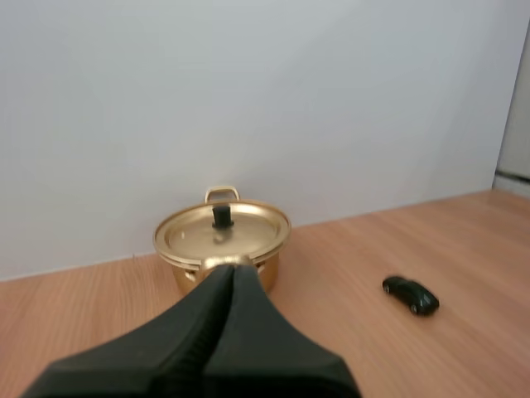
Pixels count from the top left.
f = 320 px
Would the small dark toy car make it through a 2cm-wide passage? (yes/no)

No

